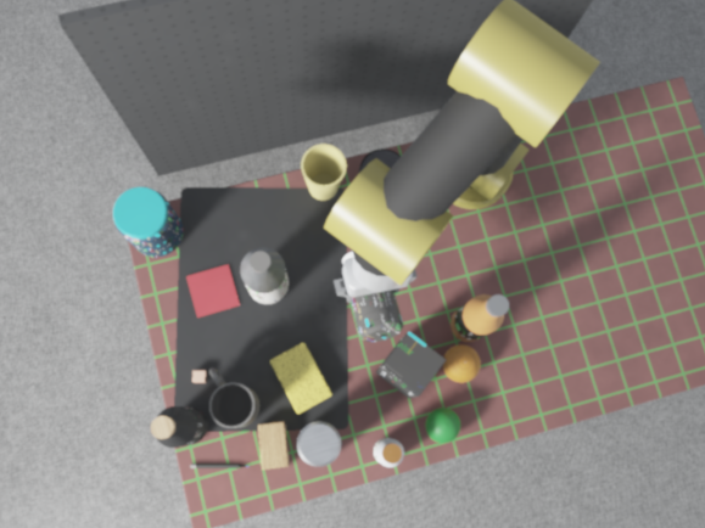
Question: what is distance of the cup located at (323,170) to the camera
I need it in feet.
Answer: about 4.5 ft

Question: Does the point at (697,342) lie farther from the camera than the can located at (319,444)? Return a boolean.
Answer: true

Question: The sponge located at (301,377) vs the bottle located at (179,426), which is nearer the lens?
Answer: the bottle

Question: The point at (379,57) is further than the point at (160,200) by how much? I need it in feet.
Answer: about 1.7 ft

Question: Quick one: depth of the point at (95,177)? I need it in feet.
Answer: about 6.8 ft

